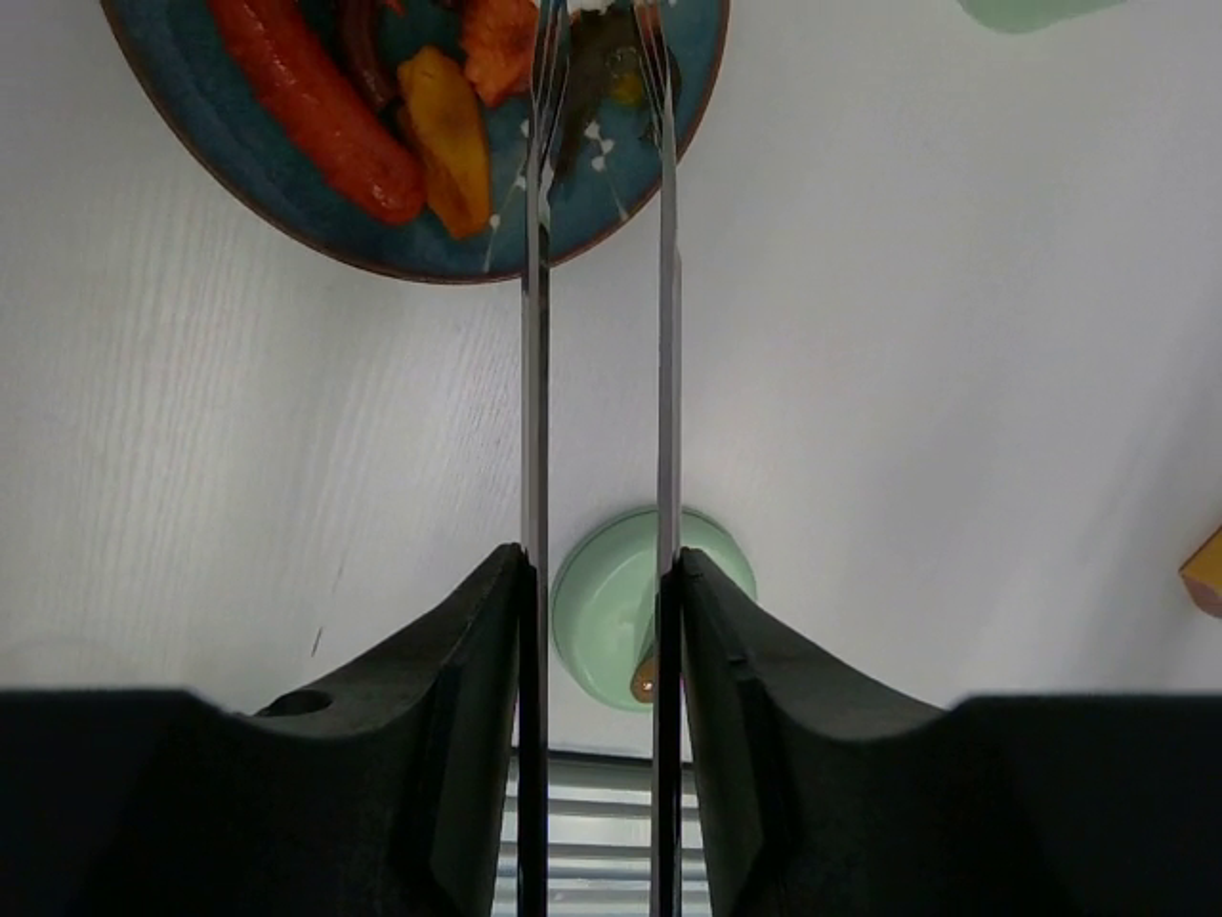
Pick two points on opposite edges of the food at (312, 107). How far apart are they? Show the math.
Physical size ≈ 2.6 cm
Opposite edges: (286, 128), (346, 81)
Apparent size = √((346 - 286)² + (128 - 81)²) = 76 px
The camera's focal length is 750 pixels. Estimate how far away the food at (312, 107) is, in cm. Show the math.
Depth = focal length · physical size / apparent size = 750 · 2.6 / 76 = 25.7 cm
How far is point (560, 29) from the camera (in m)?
0.274
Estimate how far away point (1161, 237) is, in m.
0.428
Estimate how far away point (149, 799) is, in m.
0.034
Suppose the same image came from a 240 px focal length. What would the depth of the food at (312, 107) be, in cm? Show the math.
Depth = focal length · physical size / apparent size = 240 · 2.6 / 76 = 8.2 cm
